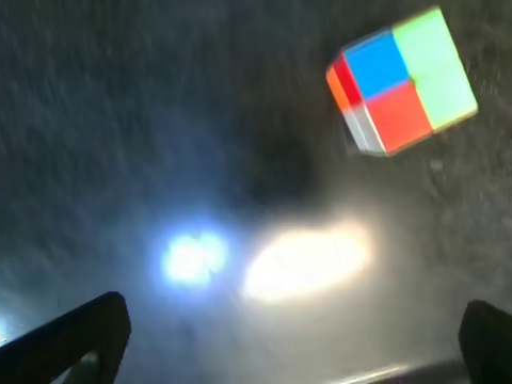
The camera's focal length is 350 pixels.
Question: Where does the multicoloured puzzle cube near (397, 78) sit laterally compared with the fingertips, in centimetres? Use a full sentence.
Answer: The off-center distance of the multicoloured puzzle cube near (397, 78) from the gripper centerline is 4.5 centimetres right.

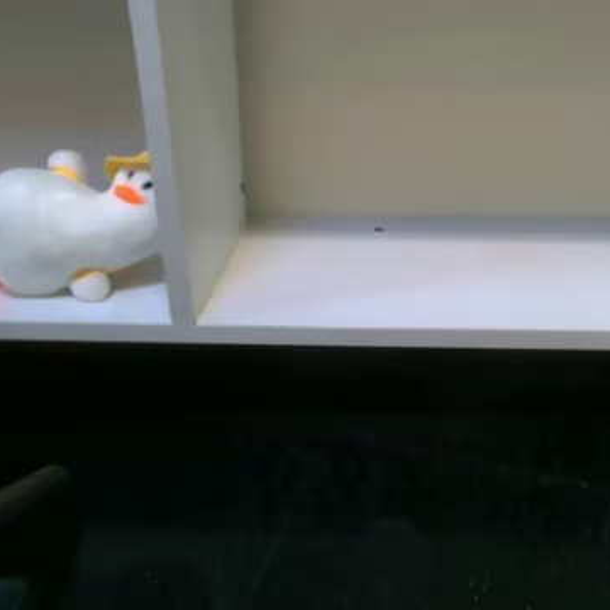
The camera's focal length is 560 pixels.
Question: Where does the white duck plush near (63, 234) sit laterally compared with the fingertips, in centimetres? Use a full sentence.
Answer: The off-center distance of the white duck plush near (63, 234) from the gripper centerline is 15.7 centimetres left.

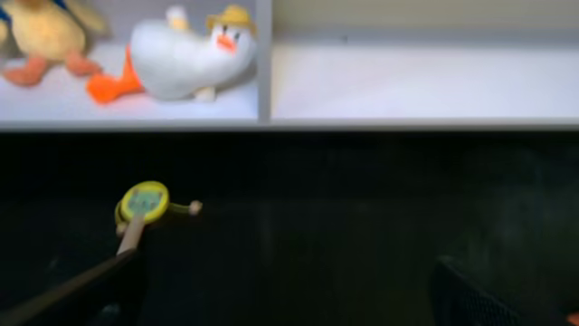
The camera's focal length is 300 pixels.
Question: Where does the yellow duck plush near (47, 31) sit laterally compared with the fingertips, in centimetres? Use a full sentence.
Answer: The off-center distance of the yellow duck plush near (47, 31) from the gripper centerline is 25.2 centimetres left.

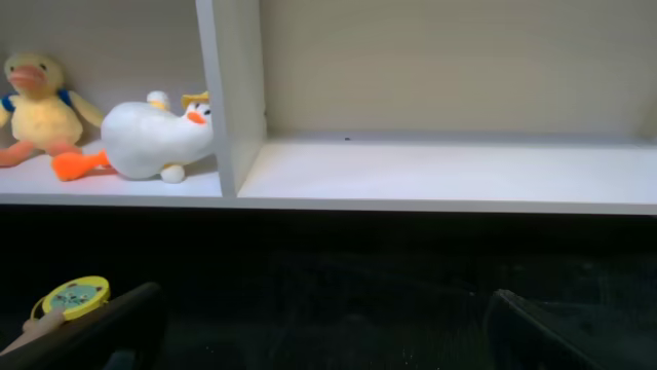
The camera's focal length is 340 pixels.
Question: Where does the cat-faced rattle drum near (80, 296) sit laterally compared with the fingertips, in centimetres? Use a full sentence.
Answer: The off-center distance of the cat-faced rattle drum near (80, 296) from the gripper centerline is 22.0 centimetres left.

